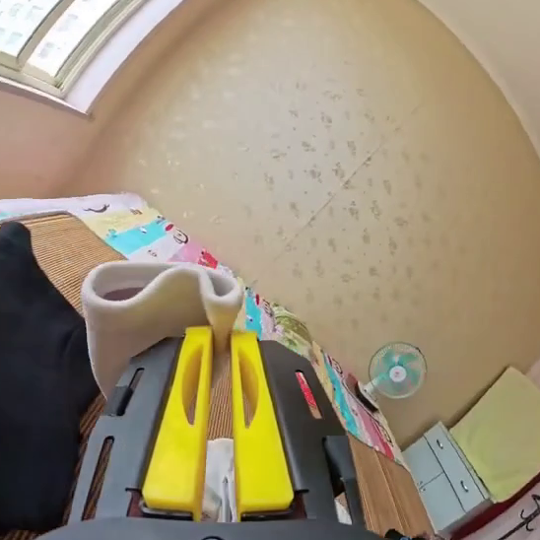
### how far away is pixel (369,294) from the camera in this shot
roughly 2013 mm

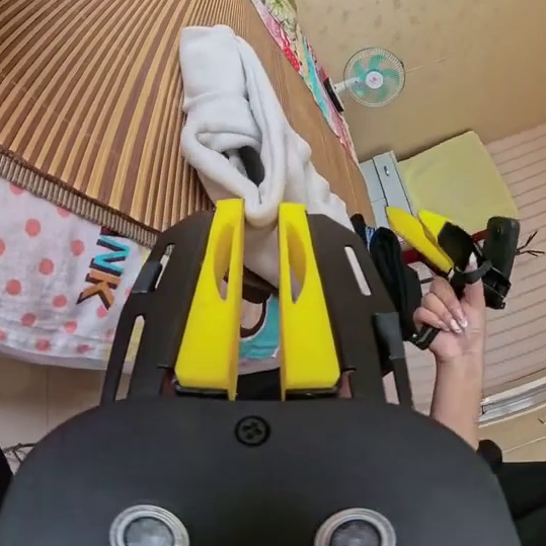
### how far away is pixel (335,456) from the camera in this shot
roughly 52 mm

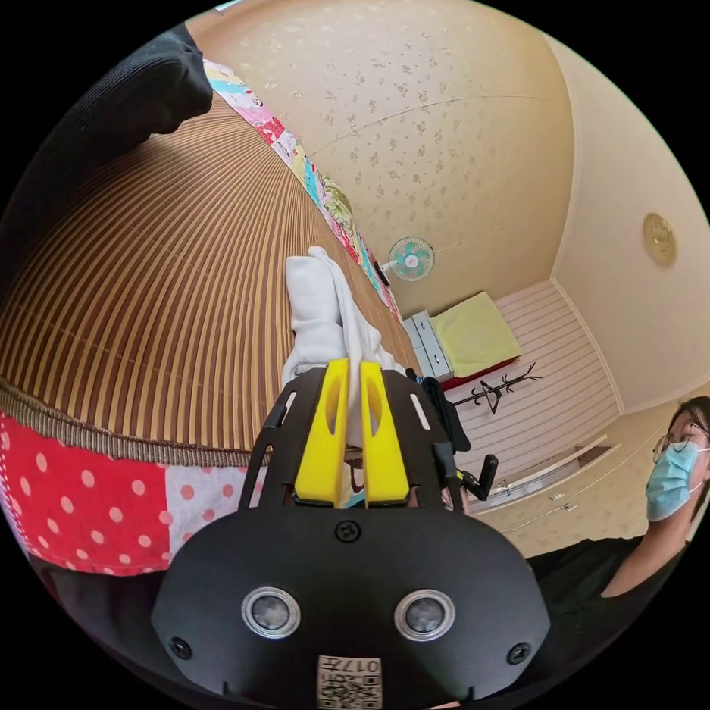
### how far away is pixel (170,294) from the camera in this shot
roughly 143 mm

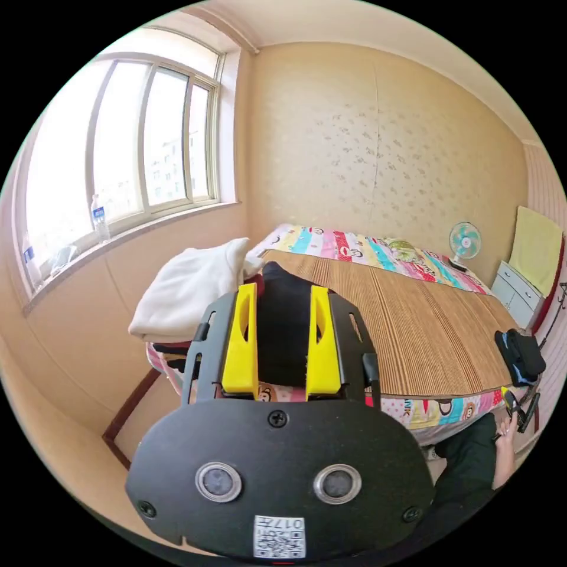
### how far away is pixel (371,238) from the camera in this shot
roughly 1743 mm

